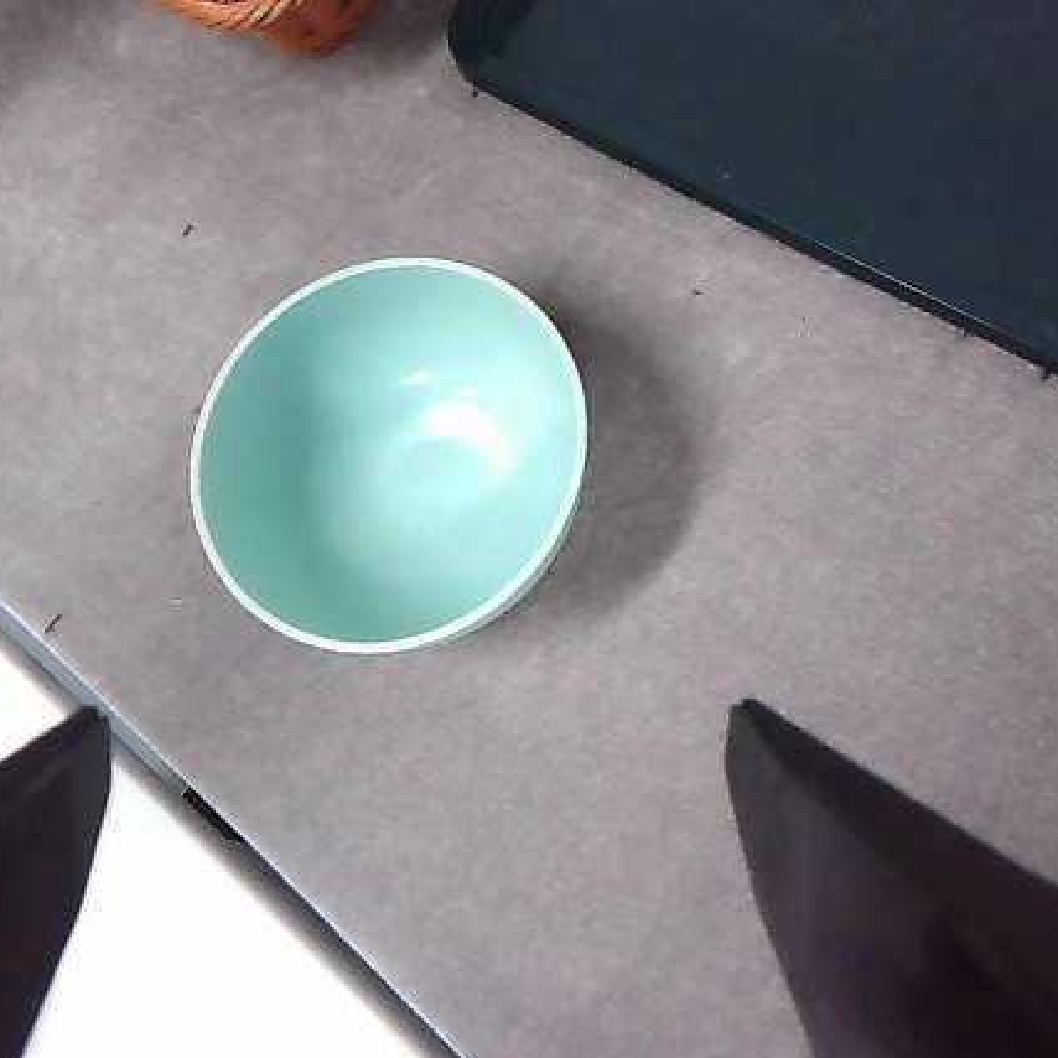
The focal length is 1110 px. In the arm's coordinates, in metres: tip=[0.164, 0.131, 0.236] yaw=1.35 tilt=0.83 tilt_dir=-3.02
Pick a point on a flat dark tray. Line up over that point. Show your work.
Flat dark tray: pixel (895, 80)
Where the gripper would land: (681, 864)
Gap right in the picture ≈ 0.089 m
Gap up in the picture ≈ 0.237 m
Picture right, in the arm's axes = (cos(yaw), sin(yaw)) = (cos(1.35), sin(1.35)) = (0.219, 0.976)
Picture up, in the arm's axes = (-sin(yaw), cos(yaw)) = (-0.976, 0.219)
Move = gap right * picture right + gap up * picture up = 0.089 * (0.219, 0.976) + 0.237 * (-0.976, 0.219) = (-0.212, 0.139) m
New position = tip + move = (0.164, 0.131) + (-0.212, 0.139) = (-0.048, 0.270) m
Length of the move = sqrt((-0.212)^2 + 0.139^2) = 0.254 m
Lined up before moving (within 0.02 m)? 0.254 >= 0.02, so no
